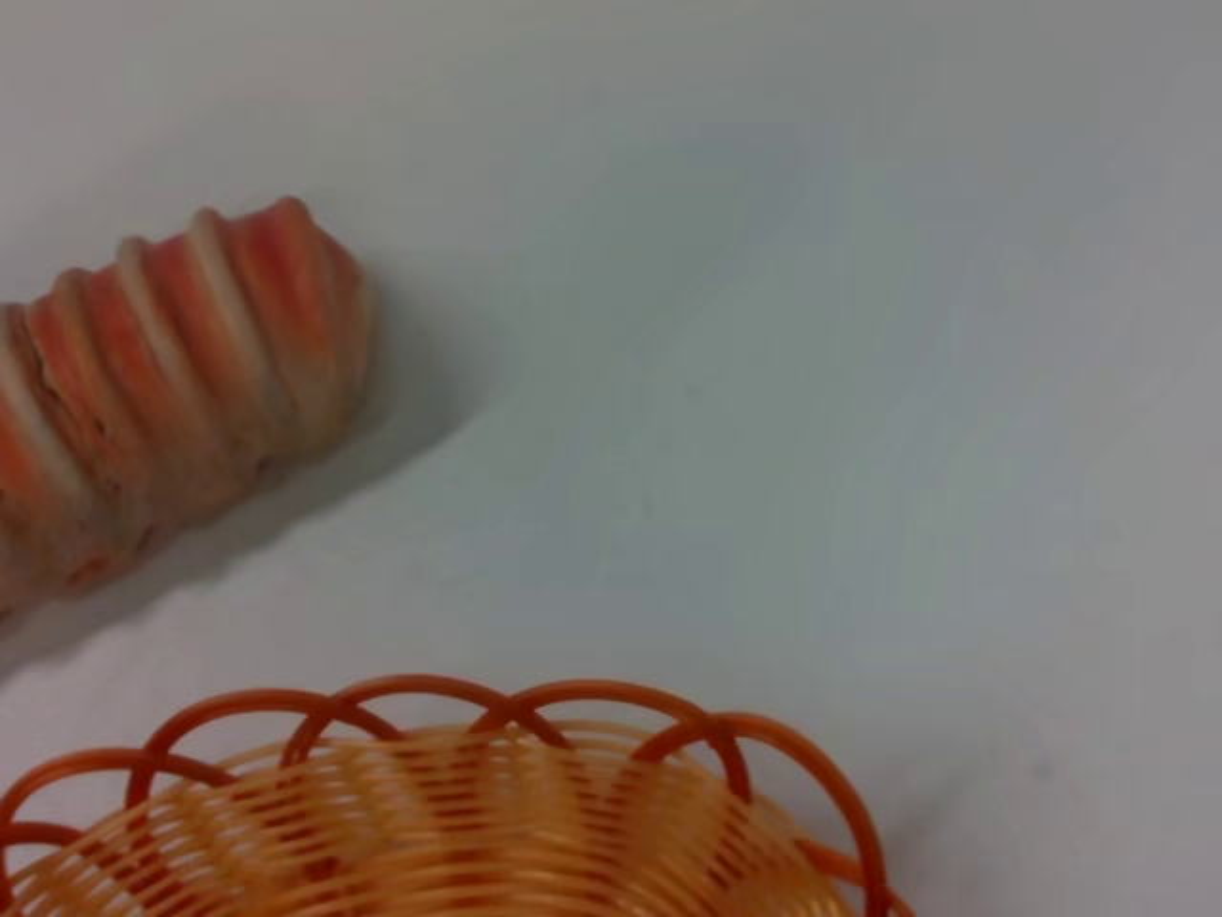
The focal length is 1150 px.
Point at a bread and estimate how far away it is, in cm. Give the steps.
Pixel: (165, 390)
Opposite edges: (93, 271), (217, 513)
Span in the image = √((217 - 93)² + (513 - 271)²) = 272 px
Physical span ≈ 5.8 cm
Depth = focal length × physical span / span in the image = 1150 × 5.8 / 272 = 24.5 cm
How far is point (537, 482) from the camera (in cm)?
25.7
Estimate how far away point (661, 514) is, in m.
0.250
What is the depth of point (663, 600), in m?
0.241
